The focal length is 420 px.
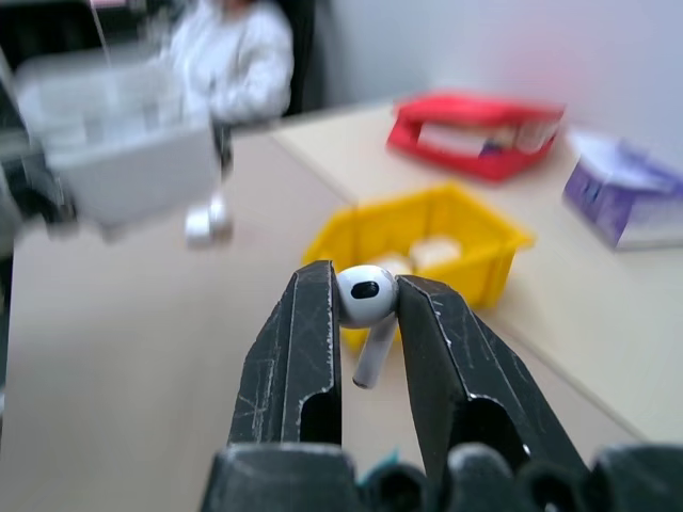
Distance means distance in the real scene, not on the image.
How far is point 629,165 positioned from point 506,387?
20.21 inches

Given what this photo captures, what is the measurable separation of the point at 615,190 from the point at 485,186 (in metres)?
0.164

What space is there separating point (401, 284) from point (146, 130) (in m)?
0.085

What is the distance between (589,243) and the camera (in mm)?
461

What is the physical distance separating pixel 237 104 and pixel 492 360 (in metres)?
1.029

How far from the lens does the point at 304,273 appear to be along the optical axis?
86mm

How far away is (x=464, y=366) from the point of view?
63mm

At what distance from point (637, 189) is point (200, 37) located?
3.187 feet

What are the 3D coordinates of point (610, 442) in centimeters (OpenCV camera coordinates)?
(18.4, 12.5, 27.8)

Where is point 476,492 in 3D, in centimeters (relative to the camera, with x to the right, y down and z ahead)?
(1.6, 2.7, 4.8)

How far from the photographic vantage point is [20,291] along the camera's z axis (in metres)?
0.404

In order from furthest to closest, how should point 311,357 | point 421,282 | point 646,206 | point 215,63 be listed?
point 215,63 → point 646,206 → point 421,282 → point 311,357

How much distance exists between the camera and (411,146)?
0.633m

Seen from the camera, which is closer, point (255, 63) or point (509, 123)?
point (509, 123)

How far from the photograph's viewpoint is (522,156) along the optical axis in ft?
1.884

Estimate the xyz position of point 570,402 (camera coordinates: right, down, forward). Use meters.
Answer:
(0.170, 0.107, 0.302)

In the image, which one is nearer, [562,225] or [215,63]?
[562,225]

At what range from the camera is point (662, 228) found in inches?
17.26

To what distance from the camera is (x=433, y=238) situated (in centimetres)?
43.3

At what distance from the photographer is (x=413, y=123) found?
2.155 feet

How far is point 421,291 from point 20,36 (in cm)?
16.3

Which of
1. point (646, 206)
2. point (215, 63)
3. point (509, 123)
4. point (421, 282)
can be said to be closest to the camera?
point (421, 282)

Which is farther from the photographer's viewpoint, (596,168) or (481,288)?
(596,168)
